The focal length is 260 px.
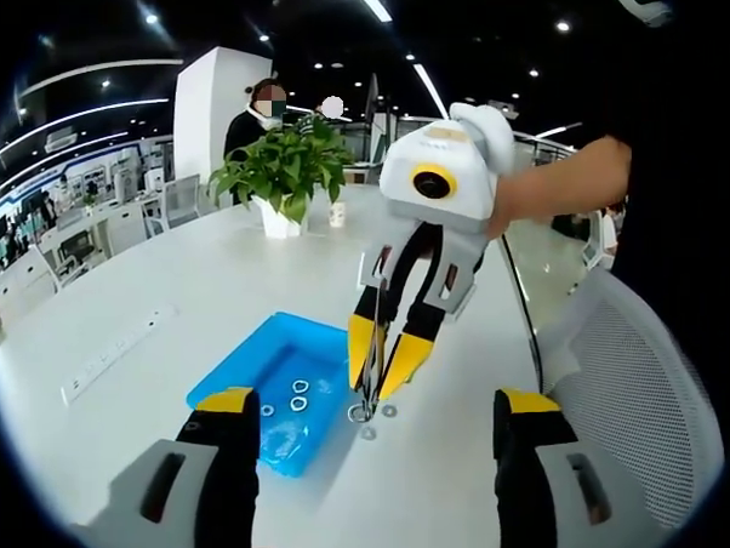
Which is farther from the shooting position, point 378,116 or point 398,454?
point 378,116

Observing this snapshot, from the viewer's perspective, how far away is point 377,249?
0.185 m

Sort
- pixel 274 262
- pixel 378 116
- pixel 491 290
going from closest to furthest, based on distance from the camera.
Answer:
pixel 491 290, pixel 274 262, pixel 378 116

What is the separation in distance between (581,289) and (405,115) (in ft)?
20.055

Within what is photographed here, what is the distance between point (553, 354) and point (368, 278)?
323 millimetres

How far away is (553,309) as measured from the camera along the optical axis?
1722mm

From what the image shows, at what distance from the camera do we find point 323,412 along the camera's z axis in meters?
0.198

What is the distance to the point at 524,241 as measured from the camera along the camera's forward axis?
330.1 centimetres

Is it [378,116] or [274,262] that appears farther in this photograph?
[378,116]

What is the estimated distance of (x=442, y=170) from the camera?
0.128 m

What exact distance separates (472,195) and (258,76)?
3958 millimetres

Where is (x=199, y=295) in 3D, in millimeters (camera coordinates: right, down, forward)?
(-321, 40, 422)

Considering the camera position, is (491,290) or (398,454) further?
(491,290)

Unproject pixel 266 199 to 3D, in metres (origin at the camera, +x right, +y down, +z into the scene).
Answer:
(-0.233, -0.176, 0.555)

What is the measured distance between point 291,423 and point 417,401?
0.137 m

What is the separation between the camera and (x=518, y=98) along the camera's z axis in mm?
3398

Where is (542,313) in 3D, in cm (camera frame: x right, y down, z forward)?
(143.4, 31.6, 169.8)

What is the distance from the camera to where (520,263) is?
8.478 feet

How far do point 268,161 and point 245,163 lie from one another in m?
0.068

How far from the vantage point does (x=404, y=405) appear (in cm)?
24.8

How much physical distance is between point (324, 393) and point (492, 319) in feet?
0.970

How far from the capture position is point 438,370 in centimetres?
29.3

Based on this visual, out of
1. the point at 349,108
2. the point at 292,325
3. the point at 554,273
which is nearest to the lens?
the point at 292,325
